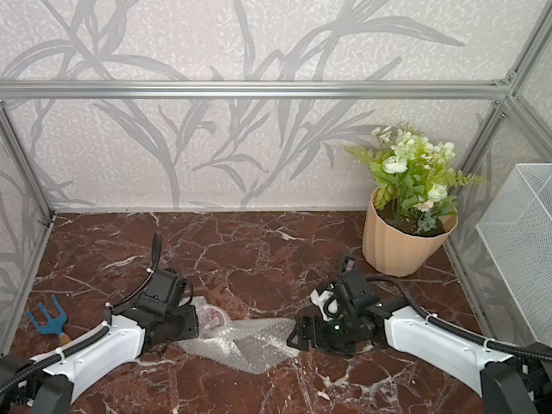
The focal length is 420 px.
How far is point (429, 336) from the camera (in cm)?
57.1
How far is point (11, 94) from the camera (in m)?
0.952
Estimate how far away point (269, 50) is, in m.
0.916
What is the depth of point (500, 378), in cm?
45.7
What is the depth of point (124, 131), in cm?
106.9
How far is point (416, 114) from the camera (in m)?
1.042
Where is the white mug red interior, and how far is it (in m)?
(212, 319), 0.918 m
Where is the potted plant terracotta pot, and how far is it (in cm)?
(411, 209), 103.5 cm
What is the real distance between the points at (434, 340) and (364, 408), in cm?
37.4
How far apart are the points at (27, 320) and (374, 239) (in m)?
0.860
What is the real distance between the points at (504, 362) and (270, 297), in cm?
60.0
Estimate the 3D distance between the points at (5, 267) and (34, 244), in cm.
15.5
